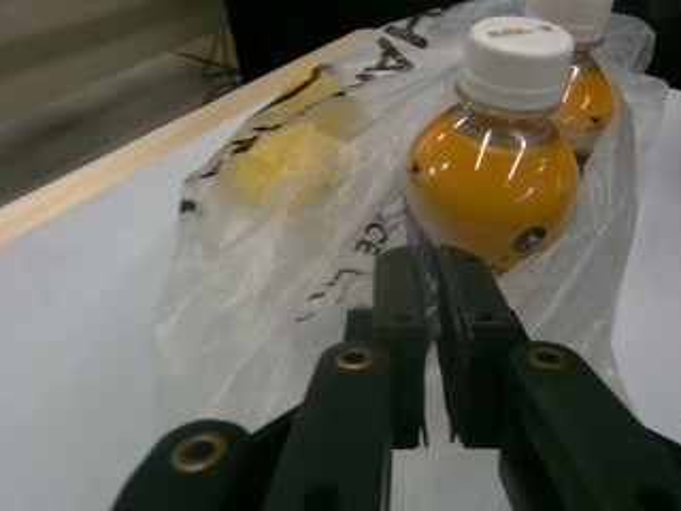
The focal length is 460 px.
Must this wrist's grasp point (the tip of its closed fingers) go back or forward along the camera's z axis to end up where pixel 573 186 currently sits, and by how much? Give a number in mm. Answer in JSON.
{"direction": "forward", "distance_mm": 36}

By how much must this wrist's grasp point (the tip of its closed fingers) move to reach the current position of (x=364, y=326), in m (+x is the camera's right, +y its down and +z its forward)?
(-0.015, 0.006, -0.027)

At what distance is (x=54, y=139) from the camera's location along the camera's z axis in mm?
1730

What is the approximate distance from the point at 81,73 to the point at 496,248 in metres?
1.661

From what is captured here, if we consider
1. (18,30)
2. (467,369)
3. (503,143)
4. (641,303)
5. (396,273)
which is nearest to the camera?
(467,369)

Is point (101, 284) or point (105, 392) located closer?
point (105, 392)

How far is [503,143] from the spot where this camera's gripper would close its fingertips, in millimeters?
59

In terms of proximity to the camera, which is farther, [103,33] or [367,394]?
[103,33]

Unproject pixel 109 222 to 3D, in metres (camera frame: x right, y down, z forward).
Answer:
(-0.157, -0.023, 0.331)

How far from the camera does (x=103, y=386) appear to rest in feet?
0.801

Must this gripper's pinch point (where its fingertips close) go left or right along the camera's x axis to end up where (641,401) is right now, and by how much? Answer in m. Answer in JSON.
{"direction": "right", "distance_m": 0.137}

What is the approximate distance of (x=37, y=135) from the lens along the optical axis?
1736mm

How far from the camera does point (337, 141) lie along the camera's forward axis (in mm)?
197

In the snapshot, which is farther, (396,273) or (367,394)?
(396,273)

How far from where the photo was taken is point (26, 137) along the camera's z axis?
171.4cm

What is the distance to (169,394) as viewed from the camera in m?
0.239

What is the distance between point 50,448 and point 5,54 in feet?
4.670

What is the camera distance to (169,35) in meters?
1.683

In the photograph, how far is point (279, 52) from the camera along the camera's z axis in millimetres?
1496

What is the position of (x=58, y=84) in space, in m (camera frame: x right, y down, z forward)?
(-0.822, -0.503, 1.423)

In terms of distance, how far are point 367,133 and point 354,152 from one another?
1.3 cm

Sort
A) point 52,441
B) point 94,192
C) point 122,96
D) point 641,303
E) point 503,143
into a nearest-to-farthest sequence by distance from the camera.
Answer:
point 503,143 → point 52,441 → point 641,303 → point 94,192 → point 122,96

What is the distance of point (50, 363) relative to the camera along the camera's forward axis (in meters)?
0.255

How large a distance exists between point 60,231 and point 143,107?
183.8cm

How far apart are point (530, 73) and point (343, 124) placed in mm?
96

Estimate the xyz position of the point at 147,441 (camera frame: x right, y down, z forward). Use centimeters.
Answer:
(-8.9, 8.7, 22.3)

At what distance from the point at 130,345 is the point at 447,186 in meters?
0.201
